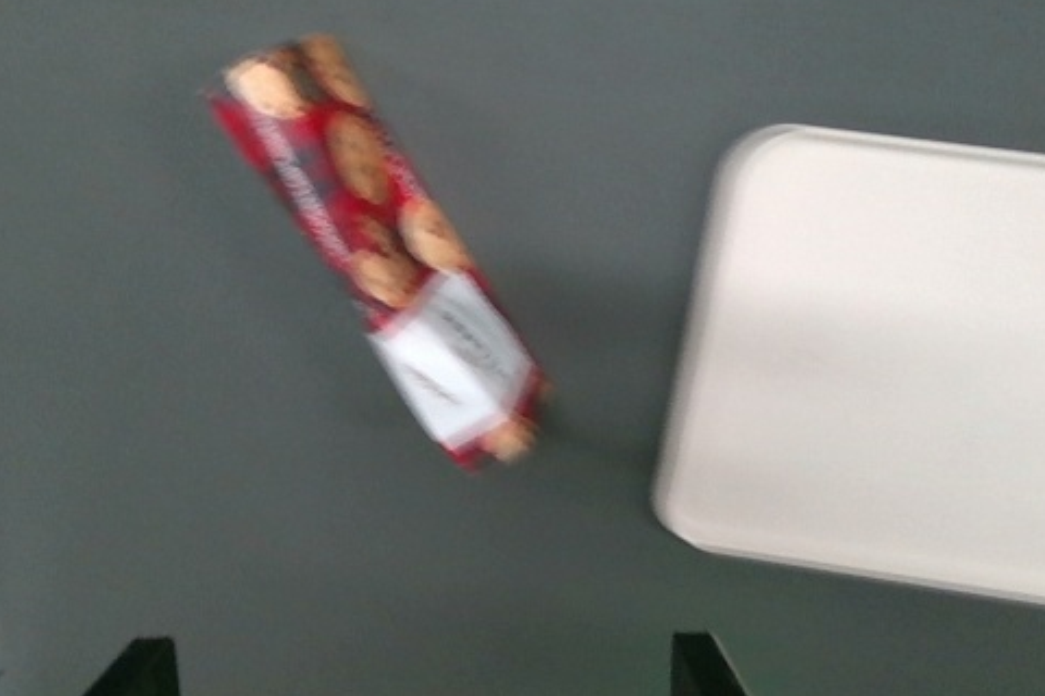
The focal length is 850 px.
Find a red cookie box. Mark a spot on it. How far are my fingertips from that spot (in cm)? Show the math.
Where the fingertips would meet: at (418, 638), depth ≈ 16.3 cm
Red cookie box: at (292, 105), depth ≈ 39.2 cm
Ahead = object depth − fingertip depth = 39.2 − 16.3 = 22.9 cm
Right of the fingertips ≈ -7.5 cm
Down from the fingertips ≈ -17.5 cm
Total distance = √(ahead² + right² + down²) = √(22.9² + (-7.5)² + (-17.5)²) = 29.8 cm
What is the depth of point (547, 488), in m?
0.529
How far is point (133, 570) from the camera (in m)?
0.595
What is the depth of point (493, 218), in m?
0.469
